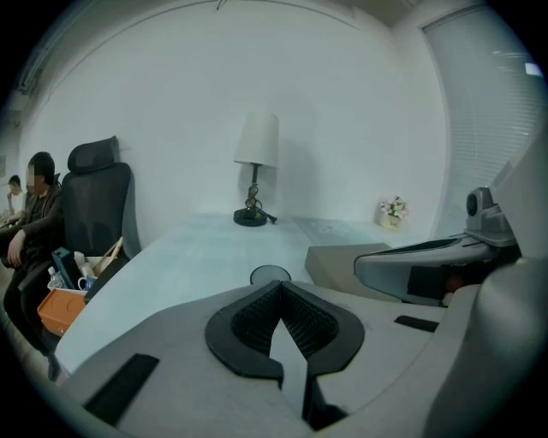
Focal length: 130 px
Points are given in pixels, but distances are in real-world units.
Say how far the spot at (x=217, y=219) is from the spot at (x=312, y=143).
0.506 m
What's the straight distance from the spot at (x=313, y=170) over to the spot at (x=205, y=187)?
0.474 m
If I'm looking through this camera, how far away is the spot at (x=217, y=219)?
0.459 m
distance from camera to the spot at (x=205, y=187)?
0.491 m
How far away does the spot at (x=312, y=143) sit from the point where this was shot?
0.505 m
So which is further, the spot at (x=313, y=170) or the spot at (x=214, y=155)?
the spot at (x=313, y=170)
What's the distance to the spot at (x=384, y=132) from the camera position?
0.517 m
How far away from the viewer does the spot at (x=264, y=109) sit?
0.429 m
